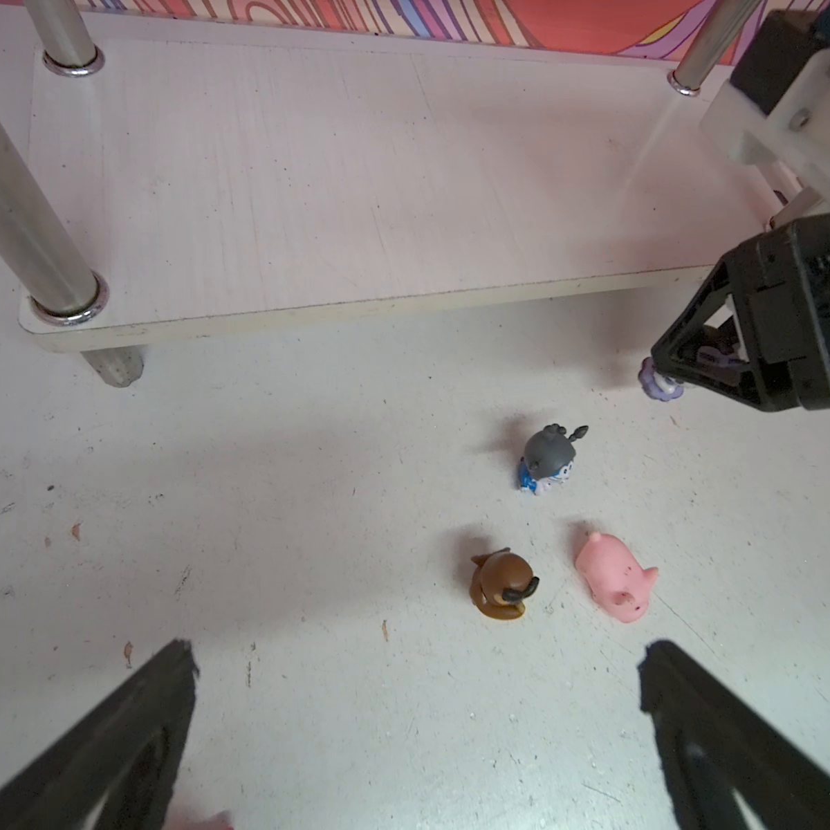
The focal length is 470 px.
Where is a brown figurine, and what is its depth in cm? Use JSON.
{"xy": [504, 580], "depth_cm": 22.7}
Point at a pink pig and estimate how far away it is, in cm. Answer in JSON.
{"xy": [610, 568], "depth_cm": 26.0}
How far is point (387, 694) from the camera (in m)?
0.233
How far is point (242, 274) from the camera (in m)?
0.237
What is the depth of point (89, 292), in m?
0.208
